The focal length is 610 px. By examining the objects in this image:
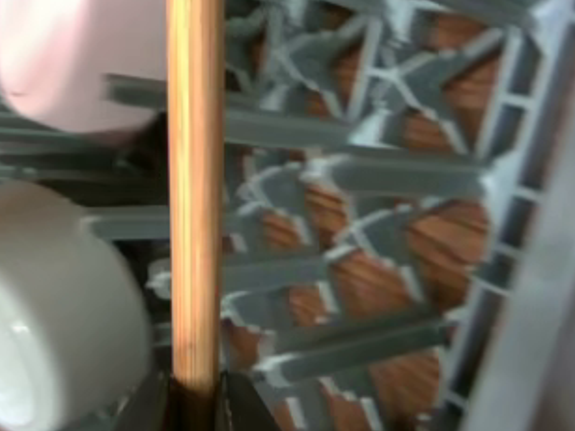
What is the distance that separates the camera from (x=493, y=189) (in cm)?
19.7

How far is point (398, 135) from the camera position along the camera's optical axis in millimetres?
231

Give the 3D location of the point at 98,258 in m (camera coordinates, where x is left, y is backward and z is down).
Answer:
(0.079, -0.243, 0.018)

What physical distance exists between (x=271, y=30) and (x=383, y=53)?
0.059 meters

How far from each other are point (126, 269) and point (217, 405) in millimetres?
174

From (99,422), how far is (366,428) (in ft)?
0.367

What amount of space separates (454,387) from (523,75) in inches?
3.98

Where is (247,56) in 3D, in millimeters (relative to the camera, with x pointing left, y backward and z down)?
(19, -278, -74)

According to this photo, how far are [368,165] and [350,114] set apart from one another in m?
0.087

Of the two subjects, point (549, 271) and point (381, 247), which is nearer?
point (549, 271)

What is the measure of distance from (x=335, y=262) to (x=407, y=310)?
0.051 meters

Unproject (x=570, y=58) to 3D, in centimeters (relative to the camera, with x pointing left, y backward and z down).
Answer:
(-8.2, -19.0, -4.7)

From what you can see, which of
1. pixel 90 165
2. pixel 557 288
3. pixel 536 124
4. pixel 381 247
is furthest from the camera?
pixel 90 165

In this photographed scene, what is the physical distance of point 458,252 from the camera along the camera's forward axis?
22.0 cm

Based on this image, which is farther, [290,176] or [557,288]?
[290,176]

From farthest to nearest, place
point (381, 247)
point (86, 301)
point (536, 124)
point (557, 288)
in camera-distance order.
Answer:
point (86, 301) → point (381, 247) → point (536, 124) → point (557, 288)

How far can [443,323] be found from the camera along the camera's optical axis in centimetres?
21.0

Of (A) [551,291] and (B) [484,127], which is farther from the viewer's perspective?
(B) [484,127]

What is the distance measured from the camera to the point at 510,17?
180 mm

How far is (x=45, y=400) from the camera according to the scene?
0.233 m

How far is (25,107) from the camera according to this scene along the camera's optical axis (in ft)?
0.835

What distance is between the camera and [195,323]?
0.284 feet

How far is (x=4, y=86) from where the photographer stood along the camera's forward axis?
262 millimetres
